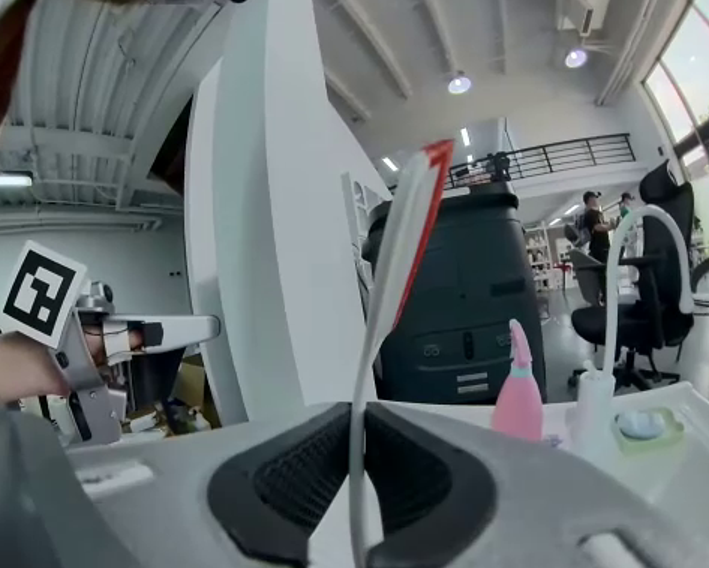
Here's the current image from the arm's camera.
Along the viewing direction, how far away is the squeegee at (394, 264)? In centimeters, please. About 9.7 cm
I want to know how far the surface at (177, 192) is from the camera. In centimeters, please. About 216.8 cm
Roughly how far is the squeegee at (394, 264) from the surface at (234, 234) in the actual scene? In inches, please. About 15.7 in
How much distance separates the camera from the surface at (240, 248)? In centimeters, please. About 39.0 cm
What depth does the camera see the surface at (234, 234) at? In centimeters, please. About 39.8 cm
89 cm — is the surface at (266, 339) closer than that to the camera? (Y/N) Y
